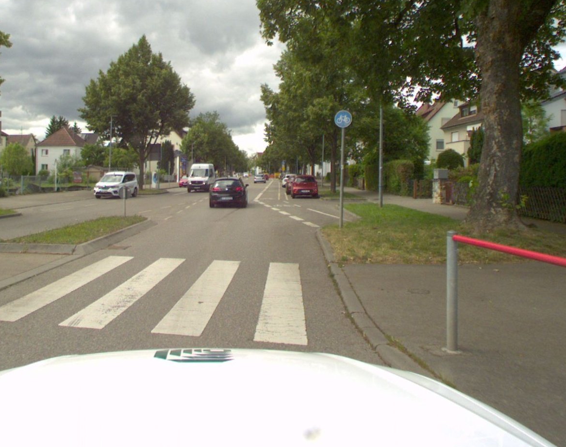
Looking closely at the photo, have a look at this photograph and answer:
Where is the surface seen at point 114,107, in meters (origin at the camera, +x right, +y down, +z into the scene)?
(-12.83, -8.65, 33.37)

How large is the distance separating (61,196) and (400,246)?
25.9 m

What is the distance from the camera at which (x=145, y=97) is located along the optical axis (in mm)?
35112

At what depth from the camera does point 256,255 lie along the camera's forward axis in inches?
357

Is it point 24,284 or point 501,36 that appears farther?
point 501,36

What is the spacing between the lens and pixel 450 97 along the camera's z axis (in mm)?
16476

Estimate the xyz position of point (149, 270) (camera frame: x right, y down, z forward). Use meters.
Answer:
(-2.16, 0.75, 7.36)

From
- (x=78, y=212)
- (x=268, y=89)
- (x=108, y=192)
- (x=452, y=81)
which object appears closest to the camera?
(x=452, y=81)

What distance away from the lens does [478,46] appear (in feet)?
32.7

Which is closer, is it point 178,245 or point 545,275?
point 545,275

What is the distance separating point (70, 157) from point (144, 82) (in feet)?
117

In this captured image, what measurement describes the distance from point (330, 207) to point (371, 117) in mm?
11790

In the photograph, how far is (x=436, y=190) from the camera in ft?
77.4

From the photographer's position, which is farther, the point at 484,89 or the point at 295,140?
the point at 295,140

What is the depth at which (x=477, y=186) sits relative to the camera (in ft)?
34.0

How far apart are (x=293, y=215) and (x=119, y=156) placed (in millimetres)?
57564

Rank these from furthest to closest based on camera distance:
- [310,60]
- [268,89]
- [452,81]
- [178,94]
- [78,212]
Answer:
[178,94] → [268,89] → [78,212] → [452,81] → [310,60]

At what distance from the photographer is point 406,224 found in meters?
12.7

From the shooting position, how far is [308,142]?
51.1 m

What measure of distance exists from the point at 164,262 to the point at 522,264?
5.57 m

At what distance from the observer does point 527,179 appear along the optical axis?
15.4 meters

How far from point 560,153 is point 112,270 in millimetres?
11908

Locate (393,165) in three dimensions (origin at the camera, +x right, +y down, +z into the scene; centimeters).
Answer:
(643, -359, 3066)
